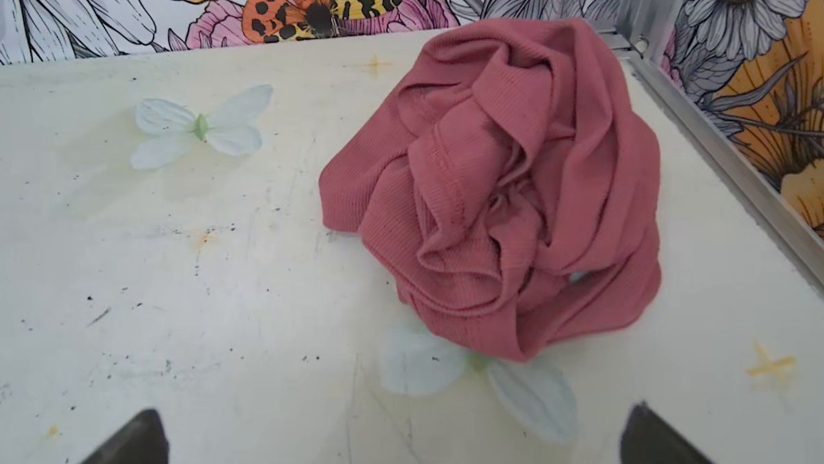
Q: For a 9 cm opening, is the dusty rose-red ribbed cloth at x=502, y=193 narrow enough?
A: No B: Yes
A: A
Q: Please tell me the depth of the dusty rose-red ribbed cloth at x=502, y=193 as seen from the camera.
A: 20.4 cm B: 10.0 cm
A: A
